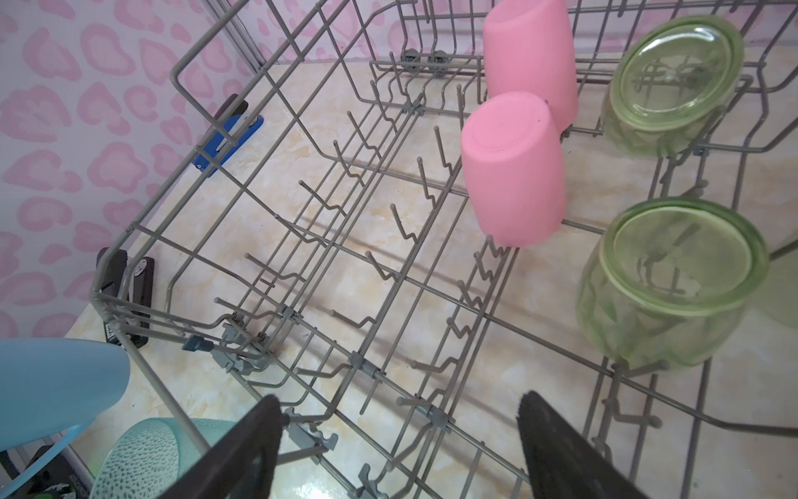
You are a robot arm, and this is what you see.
Operator: Does the right half of the photo contain less or more of the pink cup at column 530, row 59 than the left half?
Robot: more
Operator: Reading the photo right to left like a line of Arabic text, do you come to the pink cup after or before the photo's centre?
Robot: before
